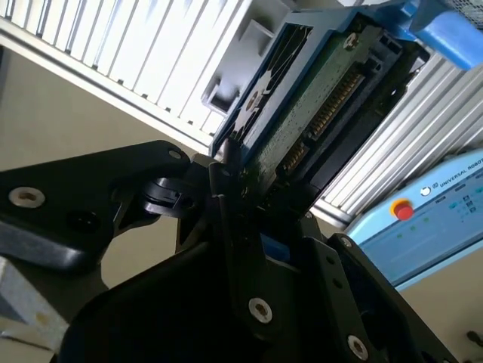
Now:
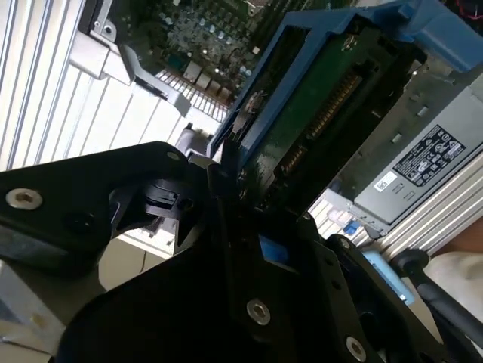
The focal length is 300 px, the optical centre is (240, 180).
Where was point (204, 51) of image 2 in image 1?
out of view
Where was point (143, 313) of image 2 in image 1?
on the gripper
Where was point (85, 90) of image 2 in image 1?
out of view
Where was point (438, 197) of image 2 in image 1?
out of view
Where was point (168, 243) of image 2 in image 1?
hidden
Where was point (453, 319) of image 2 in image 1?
out of view
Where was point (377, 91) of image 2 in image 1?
moved
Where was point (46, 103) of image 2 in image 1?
out of view
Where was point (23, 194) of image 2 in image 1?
on the gripper
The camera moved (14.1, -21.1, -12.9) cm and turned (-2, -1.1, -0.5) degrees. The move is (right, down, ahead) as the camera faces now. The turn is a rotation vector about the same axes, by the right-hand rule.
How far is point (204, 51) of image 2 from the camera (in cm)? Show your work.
Match in image 1: out of view, so can't triangulate
Depth by eye: about 41.2 cm
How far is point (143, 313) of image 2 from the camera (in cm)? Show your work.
Match in image 1: it moves with the camera, so can't triangulate
Depth by eye: about 6.2 cm
